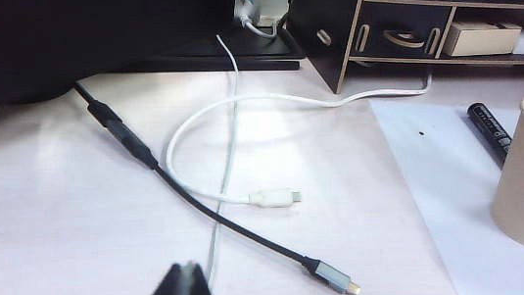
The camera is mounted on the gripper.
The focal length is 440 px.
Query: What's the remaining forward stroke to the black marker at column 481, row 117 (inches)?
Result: 12.8in.
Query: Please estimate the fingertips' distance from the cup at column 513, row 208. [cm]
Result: 30.8cm.
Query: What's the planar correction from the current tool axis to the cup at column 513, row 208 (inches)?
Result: 8.2in to the right, 5.5in down.
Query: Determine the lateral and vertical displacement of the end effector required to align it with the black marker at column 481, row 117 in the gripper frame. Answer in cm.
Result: 25.8cm to the right, 15.3cm down.
